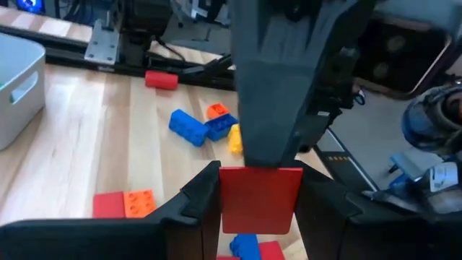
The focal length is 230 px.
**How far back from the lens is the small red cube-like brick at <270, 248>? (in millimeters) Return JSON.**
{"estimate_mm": 268}

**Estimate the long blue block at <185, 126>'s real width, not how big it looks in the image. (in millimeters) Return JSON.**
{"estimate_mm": 35}

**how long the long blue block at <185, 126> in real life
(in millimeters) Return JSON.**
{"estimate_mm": 68}

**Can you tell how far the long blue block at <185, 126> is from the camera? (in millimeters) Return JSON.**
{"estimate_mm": 381}

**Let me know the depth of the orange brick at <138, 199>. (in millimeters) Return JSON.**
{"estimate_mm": 265}

